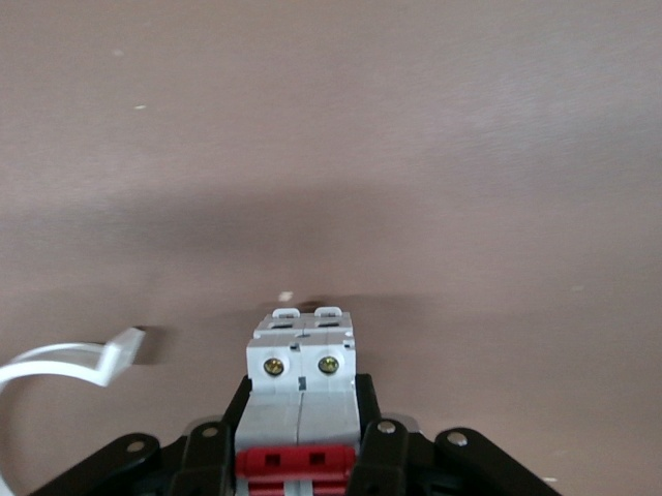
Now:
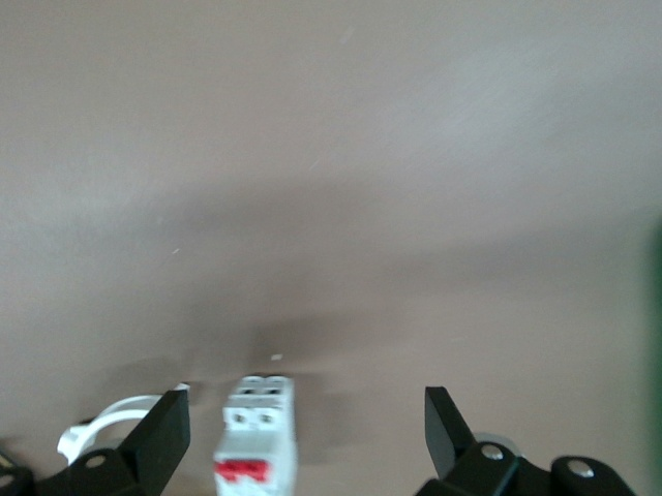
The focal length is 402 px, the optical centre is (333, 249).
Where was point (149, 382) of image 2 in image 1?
[83, 324]
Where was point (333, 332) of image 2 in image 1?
[382, 257]
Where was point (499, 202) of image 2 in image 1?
out of view
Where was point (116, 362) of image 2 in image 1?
[32, 286]
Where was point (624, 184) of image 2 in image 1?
out of view
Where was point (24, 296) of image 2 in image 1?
out of view
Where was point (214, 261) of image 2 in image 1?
[200, 126]
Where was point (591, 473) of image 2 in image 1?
on the gripper
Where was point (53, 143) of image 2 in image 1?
out of view
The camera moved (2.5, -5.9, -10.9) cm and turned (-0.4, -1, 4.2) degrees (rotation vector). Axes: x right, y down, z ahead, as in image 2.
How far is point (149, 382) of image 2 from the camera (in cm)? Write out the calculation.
Same point in image 1: (83, 324)
Lens distortion: small
With the camera's turn undone = (83, 324) rotated by (0.4, 1, -4.2) degrees = (99, 338)
Shift in x = 99 − 149 = -50 px
Pixels from centre = 99 − 333 = -234 px
Depth = (focal length × move right − pixels from centre × move ahead) ÷ shift = (402 × 2.5 − (-234) × (-10.9)) ÷ (-50) = (1005 − 2550.6) ÷ (-50) = -1545.6 ÷ (-50) = 30.9 cm
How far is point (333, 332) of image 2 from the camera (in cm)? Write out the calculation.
Same point in image 1: (382, 257)
Lens distortion: small
With the camera's turn undone = (382, 257) rotated by (0.4, 1, -4.2) degrees = (389, 250)
Shift in y = 250 − 332 = -82 px
Pixels from centre = 250 − 249 = 1 px
Depth = (focal length × move down − pixels from centre × move ahead) ÷ shift = (402 × (-5.9) − 1 × (-10.9)) ÷ (-82) = (-2371.8 − (-10.9)) ÷ (-82) = -2360.9 ÷ (-82) = 28.8 cm
